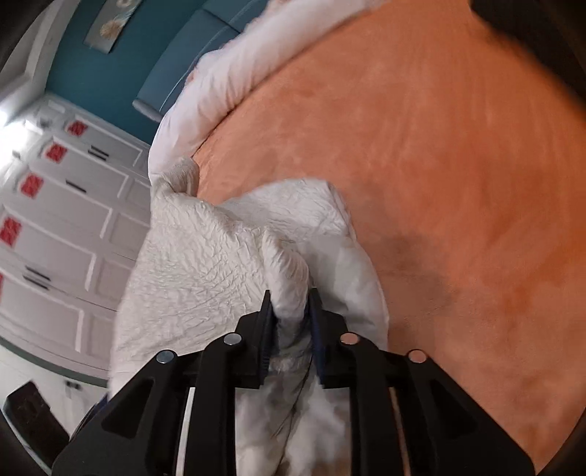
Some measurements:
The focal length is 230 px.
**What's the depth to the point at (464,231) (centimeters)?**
13.4

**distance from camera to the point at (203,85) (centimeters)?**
64.1

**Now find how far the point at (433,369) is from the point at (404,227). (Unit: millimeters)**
133

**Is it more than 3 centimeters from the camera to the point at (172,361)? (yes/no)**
Yes.

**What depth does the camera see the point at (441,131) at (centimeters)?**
16.8

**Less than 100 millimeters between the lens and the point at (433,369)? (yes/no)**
Yes.

